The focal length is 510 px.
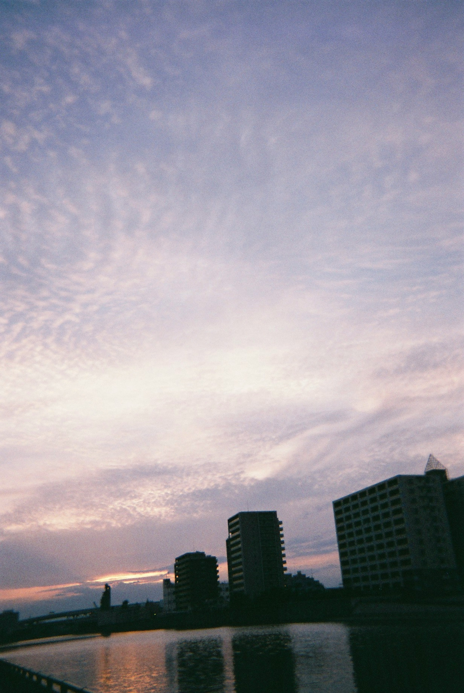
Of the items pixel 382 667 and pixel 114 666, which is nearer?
pixel 382 667

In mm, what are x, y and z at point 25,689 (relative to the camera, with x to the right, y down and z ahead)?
(-12208, 20305, 30000)

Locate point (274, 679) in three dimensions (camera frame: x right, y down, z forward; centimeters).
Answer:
(363, 2851, 4341)

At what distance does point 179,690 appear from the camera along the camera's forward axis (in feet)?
144

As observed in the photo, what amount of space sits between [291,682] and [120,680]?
91.4ft

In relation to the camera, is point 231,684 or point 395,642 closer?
point 231,684

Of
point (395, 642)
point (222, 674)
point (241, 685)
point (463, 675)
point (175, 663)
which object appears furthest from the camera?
point (175, 663)

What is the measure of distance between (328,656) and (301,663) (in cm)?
488

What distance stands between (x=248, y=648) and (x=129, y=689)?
32.3 meters

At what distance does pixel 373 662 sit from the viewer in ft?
152

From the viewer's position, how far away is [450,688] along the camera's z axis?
31.1m

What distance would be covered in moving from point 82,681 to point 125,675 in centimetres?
539

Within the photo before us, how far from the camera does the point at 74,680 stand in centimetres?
6525

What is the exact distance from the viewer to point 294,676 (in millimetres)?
44031

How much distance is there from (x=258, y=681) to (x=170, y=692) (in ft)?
25.0

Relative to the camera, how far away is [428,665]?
40.8 metres

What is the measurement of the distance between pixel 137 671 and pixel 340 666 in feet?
113

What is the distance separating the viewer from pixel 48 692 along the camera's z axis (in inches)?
992

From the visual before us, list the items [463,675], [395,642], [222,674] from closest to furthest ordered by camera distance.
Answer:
1. [463,675]
2. [222,674]
3. [395,642]

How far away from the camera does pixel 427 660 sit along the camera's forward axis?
141 ft

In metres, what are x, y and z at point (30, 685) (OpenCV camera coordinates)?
(-11.84, 19.97, 29.86)

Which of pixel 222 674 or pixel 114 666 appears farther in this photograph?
pixel 114 666

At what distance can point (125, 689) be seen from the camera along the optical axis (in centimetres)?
5034
